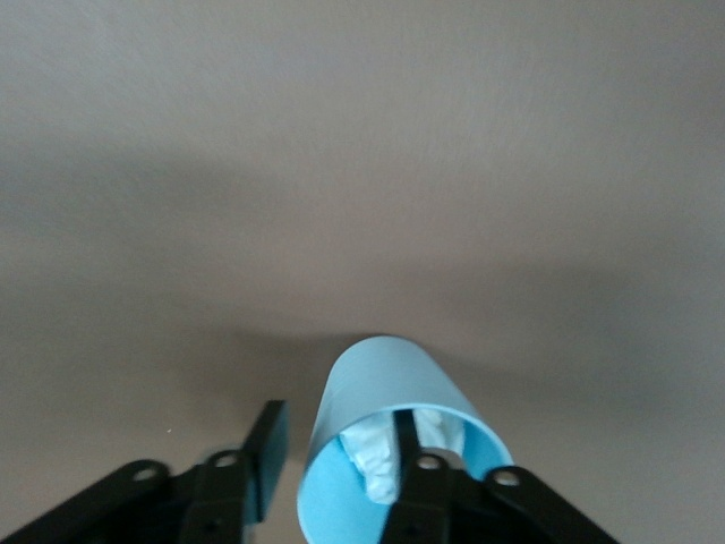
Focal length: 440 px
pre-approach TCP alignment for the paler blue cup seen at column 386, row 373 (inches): right 0.7 / up 1.0
